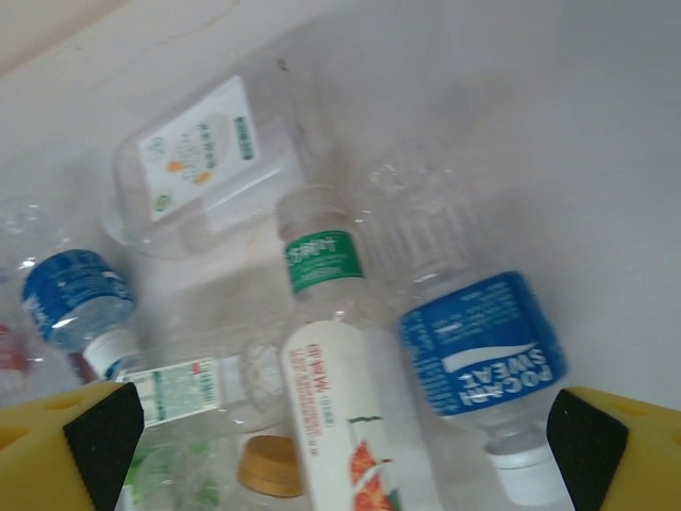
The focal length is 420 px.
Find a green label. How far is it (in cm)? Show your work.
Position in the image: (322, 256)
Edge pixels: (288, 266), (356, 251)
Apparent span = √((356 − 288)² + (266 − 251)²) = 70 px
Actual span ≈ 3.7 cm
Depth = focal length × actual span ÷ apparent span = 420 × 3.7 ÷ 70 = 22.2 cm
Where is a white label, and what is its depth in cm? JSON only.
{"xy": [204, 146], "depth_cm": 25.1}
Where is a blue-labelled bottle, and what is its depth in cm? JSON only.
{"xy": [79, 302], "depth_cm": 28.2}
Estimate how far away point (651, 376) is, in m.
0.19
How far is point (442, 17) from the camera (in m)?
0.25
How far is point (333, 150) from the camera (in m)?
0.27
